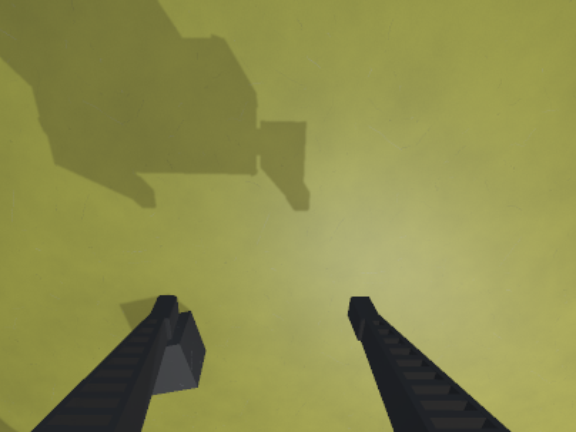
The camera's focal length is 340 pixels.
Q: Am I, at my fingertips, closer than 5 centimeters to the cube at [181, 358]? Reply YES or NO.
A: NO.
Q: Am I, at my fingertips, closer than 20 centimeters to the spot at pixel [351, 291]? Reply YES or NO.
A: YES.
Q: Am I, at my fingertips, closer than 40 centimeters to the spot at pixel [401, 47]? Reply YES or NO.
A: YES.
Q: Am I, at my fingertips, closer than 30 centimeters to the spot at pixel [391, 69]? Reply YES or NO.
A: YES.
